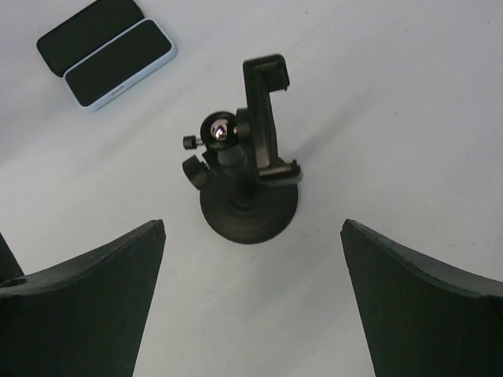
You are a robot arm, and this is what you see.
> If the gripper's lateral error is its position minus the black phone at (x=74, y=39)'s, with leftward positive in the camera view, is that error positive or negative?
Negative.
> Was the camera aimed too far right to have the black phone at (x=74, y=39) centred?
Yes.
